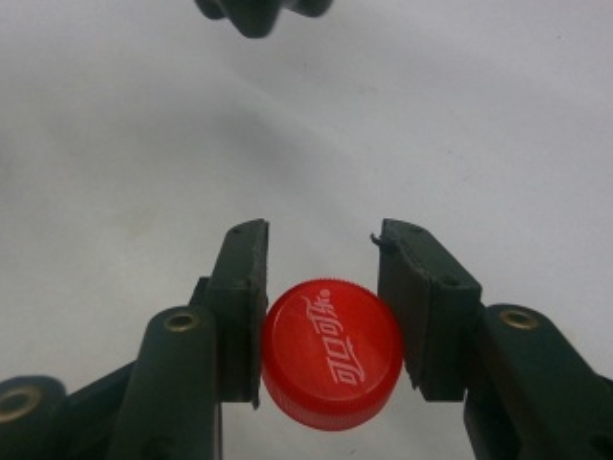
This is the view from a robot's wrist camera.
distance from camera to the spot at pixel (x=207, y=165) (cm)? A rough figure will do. 21 cm
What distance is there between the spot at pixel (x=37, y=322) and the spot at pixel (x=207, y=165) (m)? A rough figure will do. 0.10 m
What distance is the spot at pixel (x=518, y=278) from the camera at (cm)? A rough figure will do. 17 cm
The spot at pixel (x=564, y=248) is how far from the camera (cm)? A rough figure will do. 18 cm
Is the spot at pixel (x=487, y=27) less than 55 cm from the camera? yes
